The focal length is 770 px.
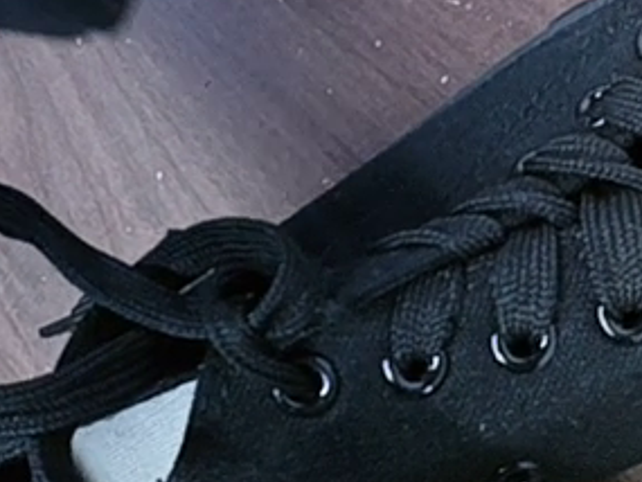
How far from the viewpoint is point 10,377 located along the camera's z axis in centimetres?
22.1

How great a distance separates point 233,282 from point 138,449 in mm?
35

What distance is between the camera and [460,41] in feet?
0.605

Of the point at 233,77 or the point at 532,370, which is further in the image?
the point at 233,77

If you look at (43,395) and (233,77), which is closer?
(43,395)

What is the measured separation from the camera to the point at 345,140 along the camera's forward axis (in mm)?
192

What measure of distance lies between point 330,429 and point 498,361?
26 mm

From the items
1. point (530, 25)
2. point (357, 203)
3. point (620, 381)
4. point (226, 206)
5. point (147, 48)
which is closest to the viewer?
point (620, 381)

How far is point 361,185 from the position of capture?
0.150 meters

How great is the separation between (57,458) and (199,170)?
106 mm

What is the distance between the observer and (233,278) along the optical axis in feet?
0.362

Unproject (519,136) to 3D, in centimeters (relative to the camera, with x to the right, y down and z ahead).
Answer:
(3.6, -1.8, 13.4)

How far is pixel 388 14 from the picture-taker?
19.6 centimetres

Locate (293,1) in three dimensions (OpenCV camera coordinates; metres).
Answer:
(-0.007, -0.069, 0.212)

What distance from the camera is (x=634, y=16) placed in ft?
0.429

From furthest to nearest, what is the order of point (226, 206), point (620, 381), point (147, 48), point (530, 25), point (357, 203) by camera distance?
point (147, 48) → point (226, 206) → point (530, 25) → point (357, 203) → point (620, 381)

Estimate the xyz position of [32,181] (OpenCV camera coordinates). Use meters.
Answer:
(-0.095, -0.018, 0.239)

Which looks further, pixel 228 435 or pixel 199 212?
pixel 199 212

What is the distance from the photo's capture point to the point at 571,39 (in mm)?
139

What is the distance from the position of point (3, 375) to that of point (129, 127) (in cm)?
8.7

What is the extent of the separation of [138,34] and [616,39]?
158mm

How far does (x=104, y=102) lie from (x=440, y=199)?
0.137 m

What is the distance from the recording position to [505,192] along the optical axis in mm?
115
